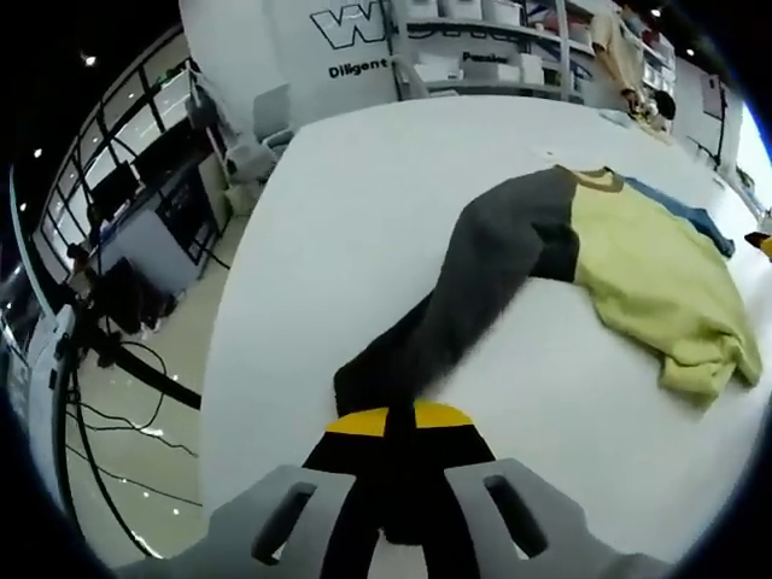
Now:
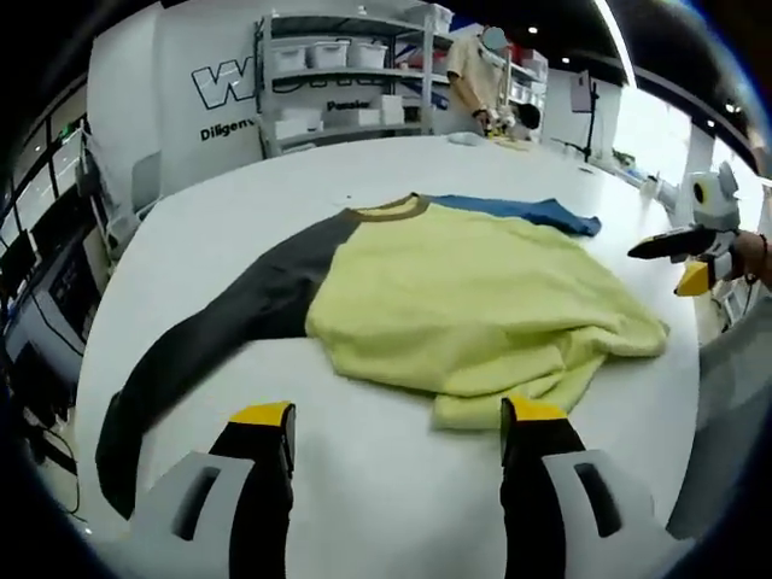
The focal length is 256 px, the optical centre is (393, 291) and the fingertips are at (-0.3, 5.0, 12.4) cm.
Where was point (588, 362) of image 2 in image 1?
[729, 364]
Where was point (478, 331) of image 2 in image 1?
[695, 314]
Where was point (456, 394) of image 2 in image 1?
[676, 360]
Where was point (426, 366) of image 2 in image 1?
[668, 332]
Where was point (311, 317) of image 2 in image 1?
[586, 267]
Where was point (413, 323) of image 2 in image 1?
[658, 295]
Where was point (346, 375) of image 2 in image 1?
[608, 325]
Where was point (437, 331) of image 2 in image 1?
[673, 305]
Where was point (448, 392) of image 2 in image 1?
[674, 356]
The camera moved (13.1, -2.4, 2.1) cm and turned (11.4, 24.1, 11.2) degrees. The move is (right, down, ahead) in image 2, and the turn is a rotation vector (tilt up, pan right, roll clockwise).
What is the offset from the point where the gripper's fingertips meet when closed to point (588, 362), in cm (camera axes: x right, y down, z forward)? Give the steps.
In image 1: (729, 364)
Lens distortion: too large to triangulate
Depth ~ 15.9 cm
Right of the camera ~ 16.0 cm
Down from the camera ~ 5.8 cm
Offset = (right, down, depth) - fingertips = (16.0, 5.8, 15.9) - (-0.3, 5.0, 12.4) = (16.3, 0.8, 3.5) cm
Between the fingers? no
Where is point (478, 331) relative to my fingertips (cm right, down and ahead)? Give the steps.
In image 1: (695, 314)
Lens distortion: too large to triangulate
Depth ~ 17.7 cm
Right of the camera ~ 6.2 cm
Down from the camera ~ 2.9 cm
Offset = (right, down, depth) - fingertips = (6.2, 2.9, 17.7) - (-0.3, 5.0, 12.4) = (6.5, -2.1, 5.3) cm
Between the fingers? no
